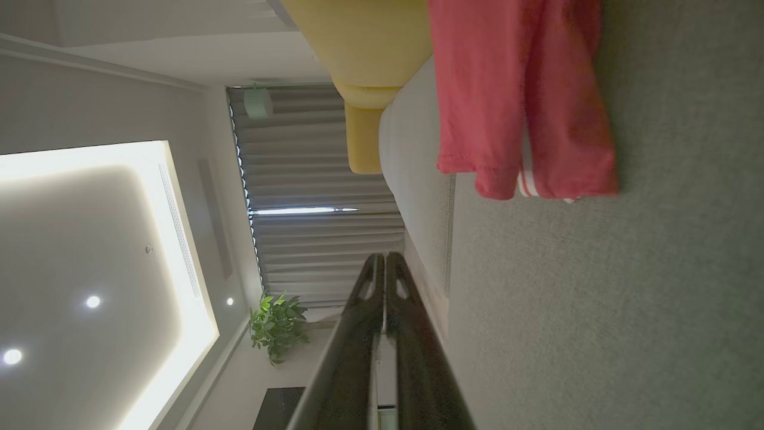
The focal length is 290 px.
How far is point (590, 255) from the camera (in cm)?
14.9
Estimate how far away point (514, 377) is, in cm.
22.6
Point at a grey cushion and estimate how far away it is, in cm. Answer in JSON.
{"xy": [420, 186], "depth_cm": 70.1}
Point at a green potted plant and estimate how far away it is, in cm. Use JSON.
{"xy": [277, 320], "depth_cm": 335.8}
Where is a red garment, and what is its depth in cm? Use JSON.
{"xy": [513, 45], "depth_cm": 13.1}
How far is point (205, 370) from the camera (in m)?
3.107
